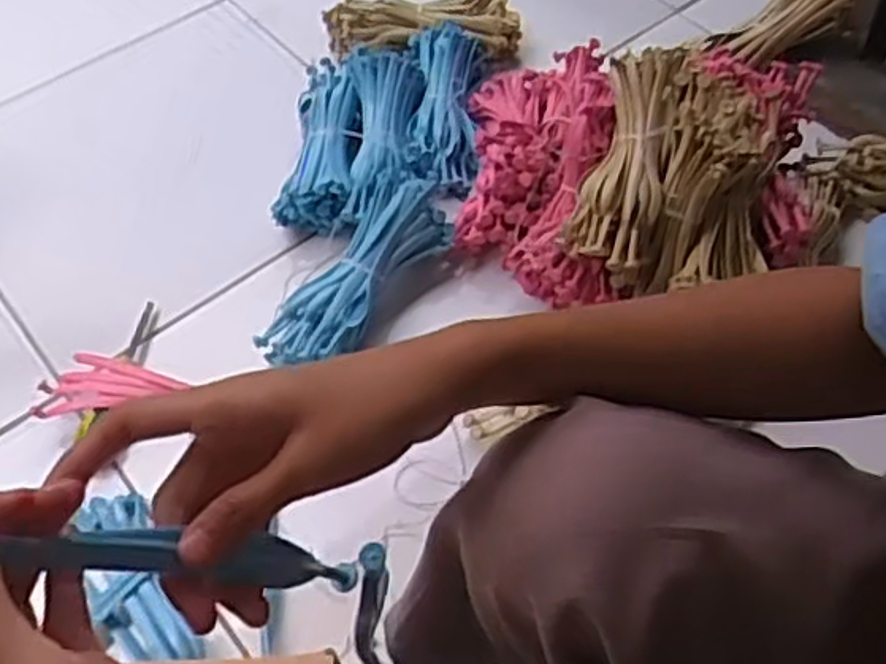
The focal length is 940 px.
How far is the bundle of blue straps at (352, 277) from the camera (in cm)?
85.4
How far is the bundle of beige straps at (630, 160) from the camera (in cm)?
81.4
